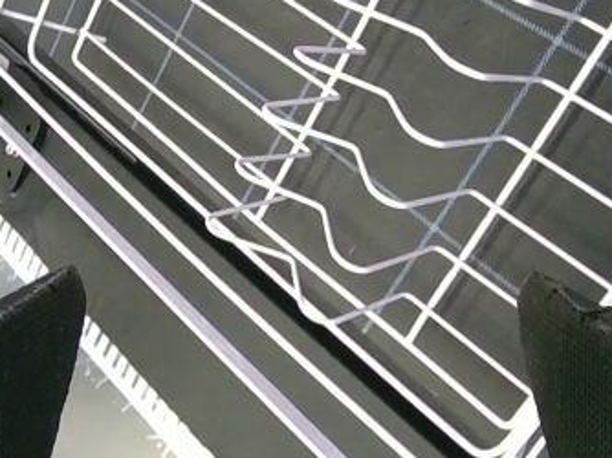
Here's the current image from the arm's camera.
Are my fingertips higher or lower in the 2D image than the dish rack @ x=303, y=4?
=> lower
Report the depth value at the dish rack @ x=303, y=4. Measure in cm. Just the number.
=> 41.0
